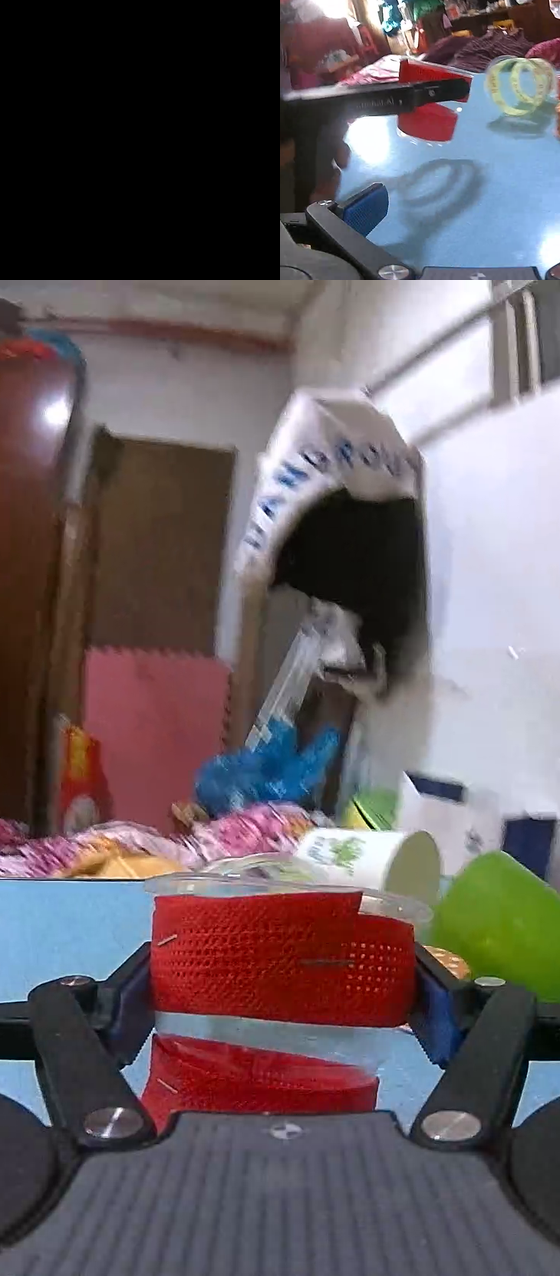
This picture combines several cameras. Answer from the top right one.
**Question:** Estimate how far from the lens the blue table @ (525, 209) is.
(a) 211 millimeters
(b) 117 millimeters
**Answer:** a

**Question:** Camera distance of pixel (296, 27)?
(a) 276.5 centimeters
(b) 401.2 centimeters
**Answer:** a

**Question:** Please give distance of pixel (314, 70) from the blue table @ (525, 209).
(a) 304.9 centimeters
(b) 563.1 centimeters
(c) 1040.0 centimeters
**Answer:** a

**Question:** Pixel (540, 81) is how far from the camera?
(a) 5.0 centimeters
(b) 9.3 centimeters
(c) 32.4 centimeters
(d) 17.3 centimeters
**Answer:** c

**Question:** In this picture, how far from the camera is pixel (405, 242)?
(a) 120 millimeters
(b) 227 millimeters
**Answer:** b

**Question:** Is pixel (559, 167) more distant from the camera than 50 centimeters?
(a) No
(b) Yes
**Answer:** a

